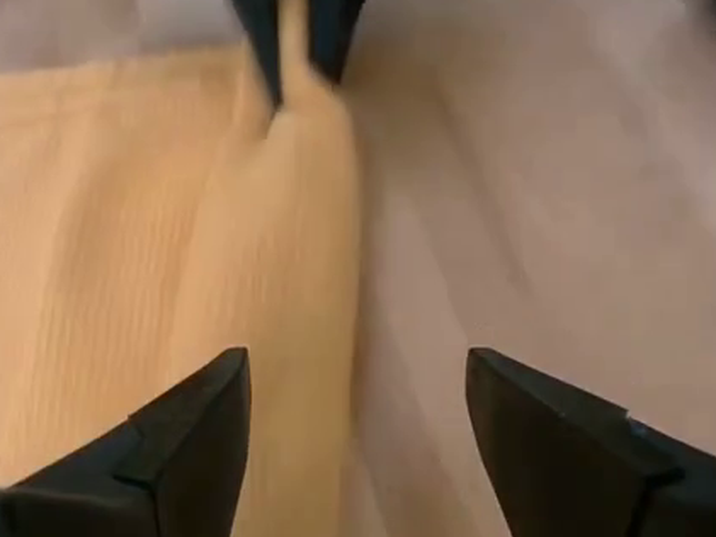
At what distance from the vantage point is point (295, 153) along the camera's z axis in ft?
0.742

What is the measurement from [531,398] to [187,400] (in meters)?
0.052

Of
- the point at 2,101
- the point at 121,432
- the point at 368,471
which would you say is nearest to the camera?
the point at 121,432

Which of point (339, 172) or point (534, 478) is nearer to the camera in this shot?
point (534, 478)

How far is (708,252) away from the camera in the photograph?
211mm

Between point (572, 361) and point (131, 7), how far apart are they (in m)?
0.283

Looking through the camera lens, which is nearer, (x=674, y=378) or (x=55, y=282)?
(x=674, y=378)

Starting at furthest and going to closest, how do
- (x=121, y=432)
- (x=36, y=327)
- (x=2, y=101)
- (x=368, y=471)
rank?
(x=2, y=101) > (x=36, y=327) > (x=368, y=471) > (x=121, y=432)

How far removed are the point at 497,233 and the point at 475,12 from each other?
0.391 feet

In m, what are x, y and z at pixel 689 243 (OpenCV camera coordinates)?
(0.121, -0.009, 0.214)

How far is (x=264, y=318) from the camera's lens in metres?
0.200

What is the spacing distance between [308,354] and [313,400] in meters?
0.017

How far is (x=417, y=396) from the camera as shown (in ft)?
0.656

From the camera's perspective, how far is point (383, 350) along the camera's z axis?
20.8 centimetres

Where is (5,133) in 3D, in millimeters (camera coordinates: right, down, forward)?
(-183, -70, 271)

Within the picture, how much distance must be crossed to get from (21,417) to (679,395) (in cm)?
24.5

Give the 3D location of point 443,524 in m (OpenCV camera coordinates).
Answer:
(0.028, 0.084, 0.181)

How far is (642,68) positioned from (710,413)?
5.75 inches

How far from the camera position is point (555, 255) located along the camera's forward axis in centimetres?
21.7

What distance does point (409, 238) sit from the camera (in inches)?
8.96

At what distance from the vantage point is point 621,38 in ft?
0.841

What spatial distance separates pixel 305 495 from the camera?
0.599ft

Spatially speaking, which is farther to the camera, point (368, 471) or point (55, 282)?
point (55, 282)
